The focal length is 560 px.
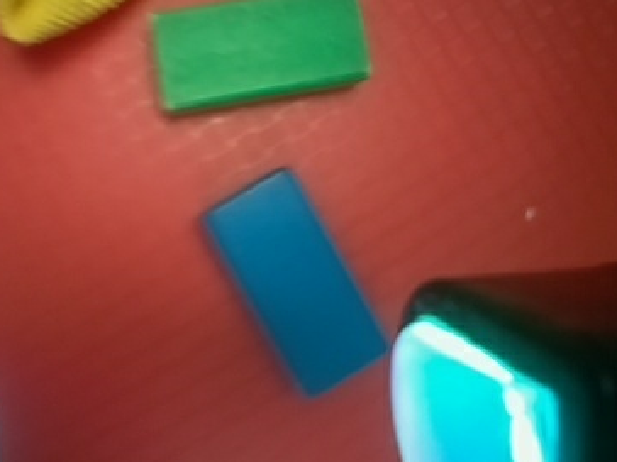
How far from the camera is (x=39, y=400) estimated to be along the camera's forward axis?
16.1cm

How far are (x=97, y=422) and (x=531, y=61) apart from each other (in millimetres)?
178

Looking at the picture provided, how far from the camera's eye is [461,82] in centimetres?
18.5

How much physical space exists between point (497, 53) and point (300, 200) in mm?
82

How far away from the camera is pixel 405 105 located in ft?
0.593

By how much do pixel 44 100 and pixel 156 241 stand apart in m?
0.055

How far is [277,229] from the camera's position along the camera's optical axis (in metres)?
0.163

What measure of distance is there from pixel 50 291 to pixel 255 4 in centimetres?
10.4

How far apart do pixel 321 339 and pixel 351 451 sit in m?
0.042

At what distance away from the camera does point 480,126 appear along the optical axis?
0.187 m

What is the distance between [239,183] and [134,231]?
3.5 centimetres

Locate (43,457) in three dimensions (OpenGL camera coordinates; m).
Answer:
(-0.079, -0.070, -0.162)

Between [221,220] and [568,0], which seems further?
[568,0]

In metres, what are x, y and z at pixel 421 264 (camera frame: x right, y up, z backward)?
(0.035, -0.010, -0.185)

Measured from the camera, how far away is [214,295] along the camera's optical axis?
17.1 centimetres

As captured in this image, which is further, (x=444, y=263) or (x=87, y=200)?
(x=444, y=263)

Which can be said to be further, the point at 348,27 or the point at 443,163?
the point at 443,163

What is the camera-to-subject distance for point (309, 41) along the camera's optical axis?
155mm

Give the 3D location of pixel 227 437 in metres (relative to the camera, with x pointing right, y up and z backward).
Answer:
(-0.024, -0.063, -0.175)

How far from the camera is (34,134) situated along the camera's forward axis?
0.509 ft

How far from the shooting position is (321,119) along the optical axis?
0.572 ft
